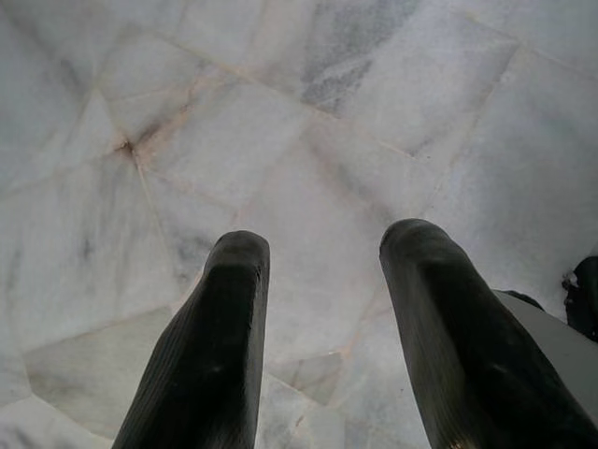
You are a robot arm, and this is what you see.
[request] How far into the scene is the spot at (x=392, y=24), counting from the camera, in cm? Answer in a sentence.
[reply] The camera is 64.2 cm from the spot at (x=392, y=24).
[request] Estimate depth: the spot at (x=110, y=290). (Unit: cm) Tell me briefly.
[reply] Depth: 73.7 cm.
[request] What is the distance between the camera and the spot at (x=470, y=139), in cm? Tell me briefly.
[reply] Depth: 61.9 cm.
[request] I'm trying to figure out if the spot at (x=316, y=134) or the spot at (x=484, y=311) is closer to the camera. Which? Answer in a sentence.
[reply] Pretty sure it's the spot at (x=484, y=311).
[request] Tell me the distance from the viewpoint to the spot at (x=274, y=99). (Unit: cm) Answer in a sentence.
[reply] That's 67.5 cm.
